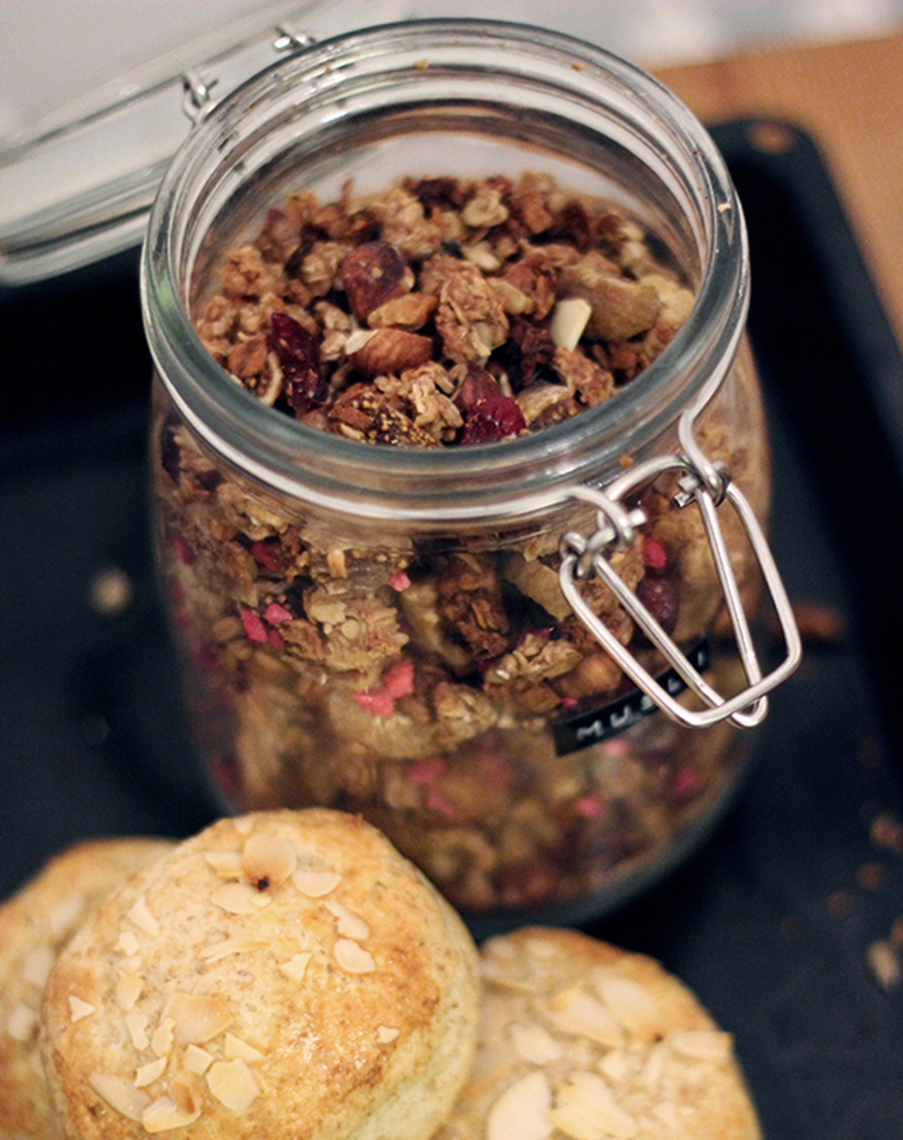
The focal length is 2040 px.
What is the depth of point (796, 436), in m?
0.501
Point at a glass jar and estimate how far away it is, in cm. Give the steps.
Position in the image: (467, 550)
Endpoints: (404, 28), (524, 917)
Size in the image = √((524 - 404)² + (917 - 28)²) = 897 px
True size ≈ 16.3 cm
Distance from the camera = focal length · true size / size in the image = 2040 · 16.3 / 897 = 37.1 cm
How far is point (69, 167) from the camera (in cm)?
41.8
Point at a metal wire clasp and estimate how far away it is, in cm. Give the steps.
Position in the image: (624, 534)
Endpoints: (621, 477), (751, 725)
Size in the image = √((751 - 621)² + (725 - 477)²) = 280 px
True size ≈ 4.6 cm
Distance from the camera = focal length · true size / size in the image = 2040 · 4.6 / 280 = 33.5 cm
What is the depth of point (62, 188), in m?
0.417
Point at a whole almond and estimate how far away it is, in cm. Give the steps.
Position in the image: (391, 353)
Endpoints: (350, 360), (432, 344)
Size in the image = √((432 - 350)² + (360 - 344)²) = 84 px
True size ≈ 1.5 cm
Distance from the camera = focal length · true size / size in the image = 2040 · 1.5 / 84 = 36.4 cm
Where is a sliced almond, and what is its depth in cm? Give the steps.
Position in the image: (584, 1017)
Endpoints: (550, 998), (622, 1039)
Size in the image = √((622 - 550)² + (1039 - 998)²) = 83 px
True size ≈ 1.6 cm
Distance from the camera = focal length · true size / size in the image = 2040 · 1.6 / 83 = 39.3 cm
